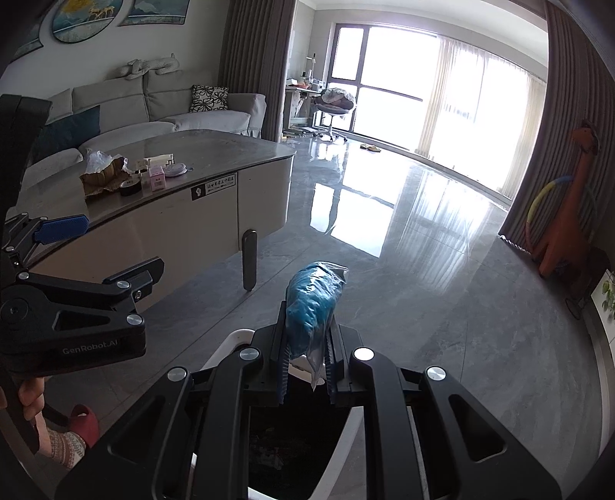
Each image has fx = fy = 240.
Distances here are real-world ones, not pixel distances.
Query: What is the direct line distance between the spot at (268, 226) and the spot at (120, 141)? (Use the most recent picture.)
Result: Roughly 1303 mm.
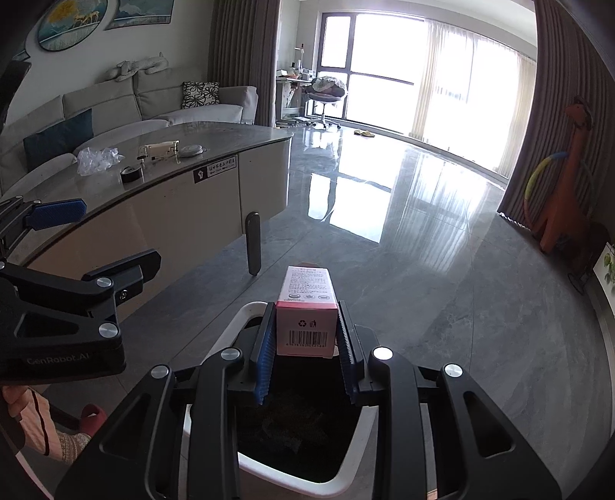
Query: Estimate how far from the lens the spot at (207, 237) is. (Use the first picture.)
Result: Roughly 501 mm.
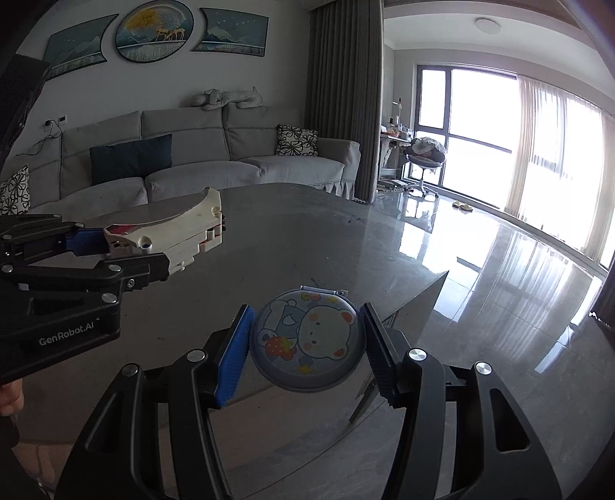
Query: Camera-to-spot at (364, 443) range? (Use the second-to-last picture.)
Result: Roughly 174 mm.
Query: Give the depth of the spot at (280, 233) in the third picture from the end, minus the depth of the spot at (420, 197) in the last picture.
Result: -1763 mm.
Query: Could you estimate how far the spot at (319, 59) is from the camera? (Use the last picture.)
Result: Roughly 1978 mm.
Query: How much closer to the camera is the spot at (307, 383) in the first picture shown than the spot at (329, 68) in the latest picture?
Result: 1634 mm.
